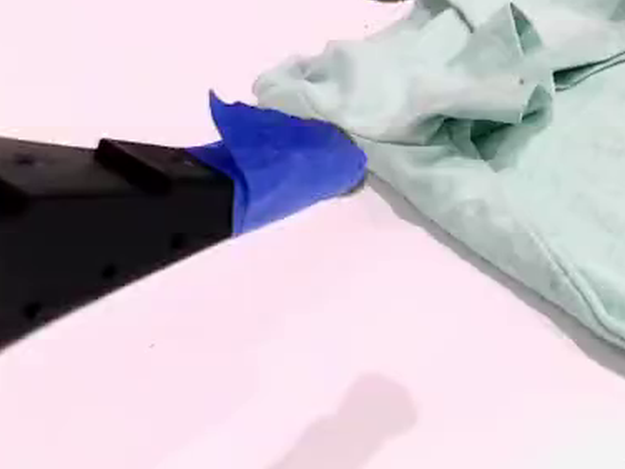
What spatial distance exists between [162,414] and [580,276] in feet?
0.260

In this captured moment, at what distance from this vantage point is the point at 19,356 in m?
0.172

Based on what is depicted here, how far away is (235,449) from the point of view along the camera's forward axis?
0.127 m

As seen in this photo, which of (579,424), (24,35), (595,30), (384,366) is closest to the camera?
(579,424)

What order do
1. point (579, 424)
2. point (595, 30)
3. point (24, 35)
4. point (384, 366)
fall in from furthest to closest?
point (24, 35)
point (595, 30)
point (384, 366)
point (579, 424)

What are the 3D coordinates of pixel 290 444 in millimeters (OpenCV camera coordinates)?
(-3, 37, 123)

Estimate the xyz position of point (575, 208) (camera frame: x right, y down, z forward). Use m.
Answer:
(0.052, -0.005, 0.136)

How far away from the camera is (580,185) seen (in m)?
0.142

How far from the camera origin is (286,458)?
12.1 cm

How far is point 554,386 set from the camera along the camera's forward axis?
0.369 ft

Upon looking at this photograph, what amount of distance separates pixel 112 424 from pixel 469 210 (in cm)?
7.8

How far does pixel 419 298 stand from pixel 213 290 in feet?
0.167

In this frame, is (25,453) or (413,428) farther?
(25,453)

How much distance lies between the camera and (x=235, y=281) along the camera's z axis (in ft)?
0.557

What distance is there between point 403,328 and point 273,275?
4.1 cm

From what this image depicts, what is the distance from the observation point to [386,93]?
203 millimetres

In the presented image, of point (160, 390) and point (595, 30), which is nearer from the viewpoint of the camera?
point (160, 390)

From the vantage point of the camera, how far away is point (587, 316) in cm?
11.3

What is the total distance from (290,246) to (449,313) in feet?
0.170

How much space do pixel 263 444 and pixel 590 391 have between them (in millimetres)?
54

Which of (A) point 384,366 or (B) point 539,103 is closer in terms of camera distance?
(A) point 384,366

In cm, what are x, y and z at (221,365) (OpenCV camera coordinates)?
(-1.6, 2.7, 14.6)

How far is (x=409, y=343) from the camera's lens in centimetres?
13.2
